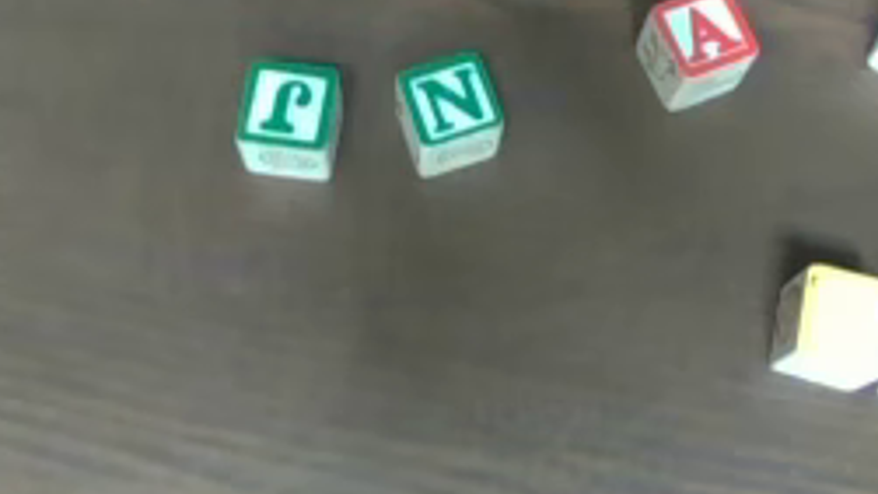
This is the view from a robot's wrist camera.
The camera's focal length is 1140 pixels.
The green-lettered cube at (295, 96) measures three centimetres across.
